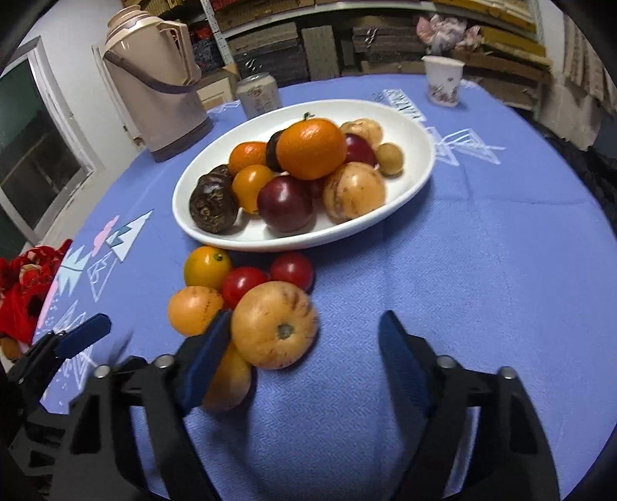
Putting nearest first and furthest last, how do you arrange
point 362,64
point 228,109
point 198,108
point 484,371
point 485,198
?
point 484,371 < point 485,198 < point 198,108 < point 228,109 < point 362,64

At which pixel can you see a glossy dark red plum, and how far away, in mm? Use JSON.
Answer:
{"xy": [285, 208], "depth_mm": 149}

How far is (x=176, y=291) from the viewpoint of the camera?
178mm

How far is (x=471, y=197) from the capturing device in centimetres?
16.5

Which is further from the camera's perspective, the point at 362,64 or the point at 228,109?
the point at 362,64

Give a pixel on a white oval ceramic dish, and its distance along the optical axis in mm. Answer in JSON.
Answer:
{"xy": [422, 154], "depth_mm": 169}

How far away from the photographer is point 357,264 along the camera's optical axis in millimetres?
155

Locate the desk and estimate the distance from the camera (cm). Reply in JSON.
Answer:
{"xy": [482, 270], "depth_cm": 12.7}

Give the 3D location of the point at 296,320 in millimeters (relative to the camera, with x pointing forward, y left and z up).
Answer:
(111, 4, -32)

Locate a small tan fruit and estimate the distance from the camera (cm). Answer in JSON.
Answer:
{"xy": [390, 154], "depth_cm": 17.4}

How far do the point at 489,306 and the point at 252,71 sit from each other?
4.847ft

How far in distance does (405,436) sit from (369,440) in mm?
19

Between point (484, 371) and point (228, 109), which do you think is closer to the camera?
point (484, 371)

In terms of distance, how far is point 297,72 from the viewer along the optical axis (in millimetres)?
1031

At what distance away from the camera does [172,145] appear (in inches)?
15.31

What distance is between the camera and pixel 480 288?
0.12 meters

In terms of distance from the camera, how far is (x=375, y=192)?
139 mm

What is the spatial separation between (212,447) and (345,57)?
72.91 inches

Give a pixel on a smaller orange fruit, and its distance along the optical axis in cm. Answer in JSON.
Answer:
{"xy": [253, 188], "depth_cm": 17.1}

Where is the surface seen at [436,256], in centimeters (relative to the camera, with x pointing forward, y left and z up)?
(14.3, -8.9, -0.2)

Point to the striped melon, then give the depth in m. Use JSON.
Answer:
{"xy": [275, 325], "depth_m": 0.109}

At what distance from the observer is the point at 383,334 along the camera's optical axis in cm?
10.7

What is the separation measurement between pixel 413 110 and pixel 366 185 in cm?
26.8
